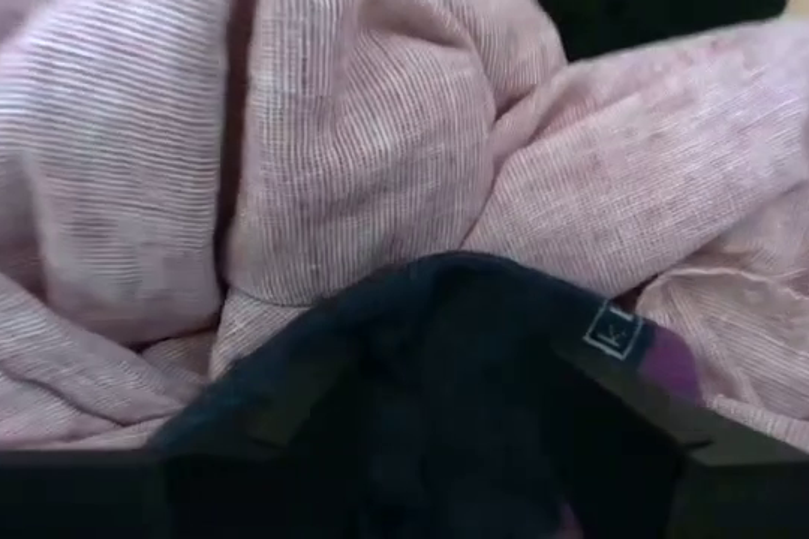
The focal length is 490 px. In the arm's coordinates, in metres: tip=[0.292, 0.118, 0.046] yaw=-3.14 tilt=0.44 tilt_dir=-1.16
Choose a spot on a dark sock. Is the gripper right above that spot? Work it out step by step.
Dark sock: pixel (436, 373)
Going straight down, the gripper lands at: (456, 353)
Error right in the picture ≈ -0.003 m
Error up in the picture ≈ -0.003 m
Picture right, in the arm's axes = (cos(yaw), sin(yaw)) = (cos(-3.14), sin(-3.14)) = (-1.000, -0.002)
Picture up, in the arm's axes = (-sin(yaw), cos(yaw)) = (0.002, -1.000)
Move = error right × picture right + error up × picture up = -0.003 × (-1.000, -0.002) + (-0.003) × (0.002, -1.000) = (0.003, 0.003) m
Goal = tip + move = (0.292, 0.118) + (0.003, 0.003) = (0.295, 0.121) m
Length of the move = √(0.003² + 0.003²) = 0.004 m
Lined up (within 0.02 m)? 0.004 < 0.02, so yes
